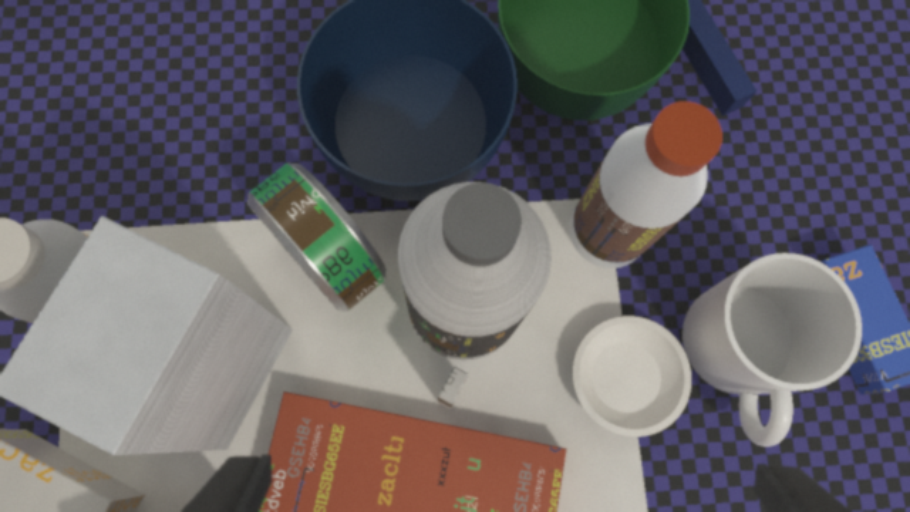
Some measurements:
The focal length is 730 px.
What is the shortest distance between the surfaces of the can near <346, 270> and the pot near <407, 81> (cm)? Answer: 1.5
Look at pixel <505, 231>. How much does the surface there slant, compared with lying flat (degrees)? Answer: 0
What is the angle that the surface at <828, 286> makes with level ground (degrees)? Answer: 89
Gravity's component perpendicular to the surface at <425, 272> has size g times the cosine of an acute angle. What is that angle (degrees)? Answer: 58
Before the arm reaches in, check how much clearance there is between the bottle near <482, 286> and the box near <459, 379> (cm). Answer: 1.0
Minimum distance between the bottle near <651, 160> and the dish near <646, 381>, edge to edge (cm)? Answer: 3.3
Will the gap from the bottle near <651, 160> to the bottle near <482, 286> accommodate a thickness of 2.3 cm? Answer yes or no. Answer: yes
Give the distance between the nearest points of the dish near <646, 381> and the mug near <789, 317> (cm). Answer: 0.6
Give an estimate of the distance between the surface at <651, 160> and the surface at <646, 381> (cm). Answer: 16.3
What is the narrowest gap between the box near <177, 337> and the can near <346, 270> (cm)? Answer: 2.7
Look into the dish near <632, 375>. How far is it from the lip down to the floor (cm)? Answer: 1.3
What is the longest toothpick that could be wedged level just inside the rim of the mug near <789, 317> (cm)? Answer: 6.5
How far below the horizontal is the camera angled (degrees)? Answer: 76
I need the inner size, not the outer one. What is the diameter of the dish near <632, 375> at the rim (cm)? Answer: 6.1
